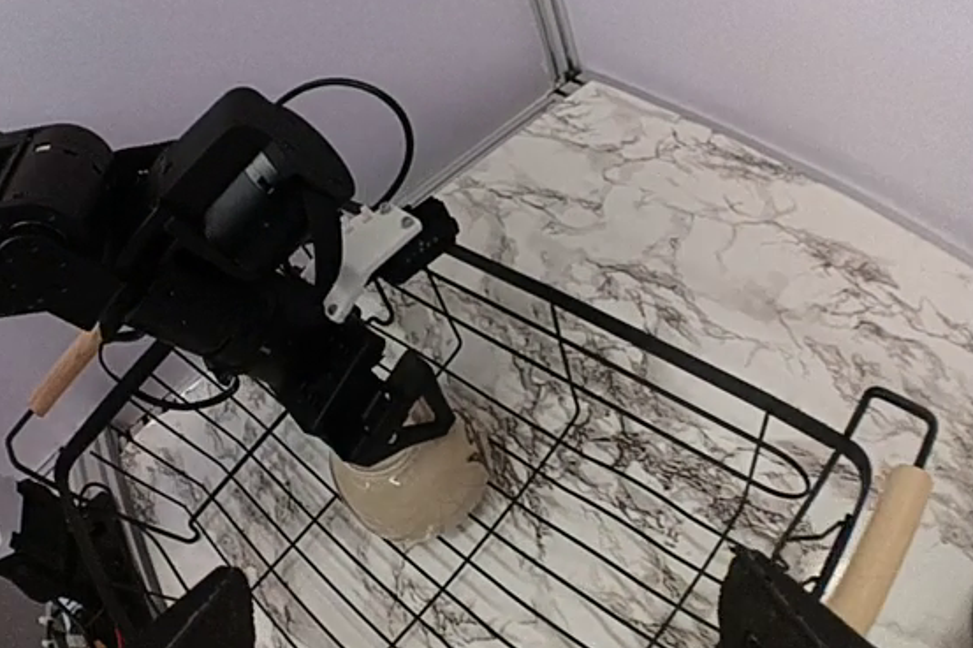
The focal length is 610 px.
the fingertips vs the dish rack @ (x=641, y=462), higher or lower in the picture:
lower
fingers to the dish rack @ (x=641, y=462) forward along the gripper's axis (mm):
252
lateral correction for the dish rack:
right
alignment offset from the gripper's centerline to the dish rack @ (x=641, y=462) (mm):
117 right, 197 down
